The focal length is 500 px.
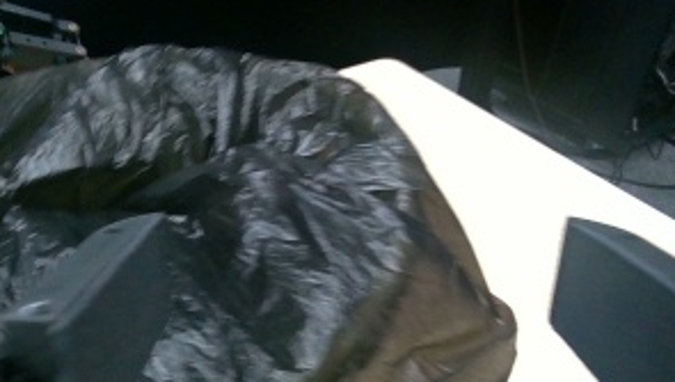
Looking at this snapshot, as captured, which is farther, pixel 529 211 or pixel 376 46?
pixel 376 46

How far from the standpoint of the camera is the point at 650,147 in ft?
6.115

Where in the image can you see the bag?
[204,213]

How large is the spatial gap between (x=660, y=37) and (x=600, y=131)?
31.9cm

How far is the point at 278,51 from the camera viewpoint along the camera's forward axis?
133.1cm

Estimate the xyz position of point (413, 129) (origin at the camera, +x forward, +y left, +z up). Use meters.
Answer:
(0.561, -0.083, 0.068)

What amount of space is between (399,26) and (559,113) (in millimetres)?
623

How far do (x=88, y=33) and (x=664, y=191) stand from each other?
175.2 cm

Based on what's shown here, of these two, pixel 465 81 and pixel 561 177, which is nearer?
pixel 561 177

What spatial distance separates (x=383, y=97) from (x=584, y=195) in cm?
25.3

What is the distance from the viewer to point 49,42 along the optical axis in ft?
1.100

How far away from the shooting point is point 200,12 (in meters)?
1.170

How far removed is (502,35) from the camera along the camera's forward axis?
155.2 centimetres

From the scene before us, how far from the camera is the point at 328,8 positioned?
52.37 inches

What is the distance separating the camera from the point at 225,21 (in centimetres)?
121.3

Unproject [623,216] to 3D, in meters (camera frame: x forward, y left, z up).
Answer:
(0.456, -0.255, -0.023)

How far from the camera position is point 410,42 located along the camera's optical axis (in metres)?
1.526
